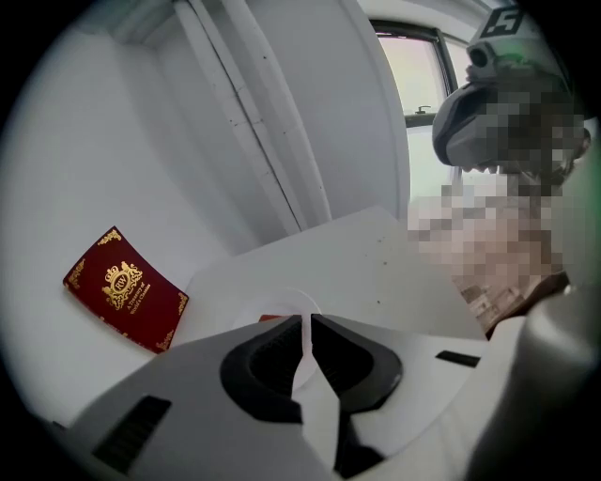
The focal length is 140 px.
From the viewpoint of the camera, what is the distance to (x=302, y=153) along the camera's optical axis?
0.521 metres

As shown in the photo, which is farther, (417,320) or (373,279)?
(373,279)

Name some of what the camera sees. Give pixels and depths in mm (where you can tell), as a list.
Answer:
- meat [270, 318]
- plate [283, 303]: 209 mm

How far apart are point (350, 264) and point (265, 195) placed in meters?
0.536

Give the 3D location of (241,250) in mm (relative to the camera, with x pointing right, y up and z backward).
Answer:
(-326, -48, -727)

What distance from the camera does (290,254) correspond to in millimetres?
304

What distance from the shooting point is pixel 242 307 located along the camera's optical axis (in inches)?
9.44

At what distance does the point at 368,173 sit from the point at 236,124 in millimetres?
727

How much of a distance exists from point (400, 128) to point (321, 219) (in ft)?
2.358

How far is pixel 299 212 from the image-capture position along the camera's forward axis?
691 millimetres

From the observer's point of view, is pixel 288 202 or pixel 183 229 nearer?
pixel 183 229

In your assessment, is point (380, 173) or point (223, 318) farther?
point (380, 173)

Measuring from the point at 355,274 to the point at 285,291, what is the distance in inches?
4.40

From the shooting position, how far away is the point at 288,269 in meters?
0.272

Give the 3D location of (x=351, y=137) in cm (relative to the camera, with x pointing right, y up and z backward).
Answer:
(26.1, 55.1, -63.1)

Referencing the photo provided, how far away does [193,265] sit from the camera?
418mm

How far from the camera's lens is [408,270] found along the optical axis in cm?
17.3

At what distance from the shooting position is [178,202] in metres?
0.420
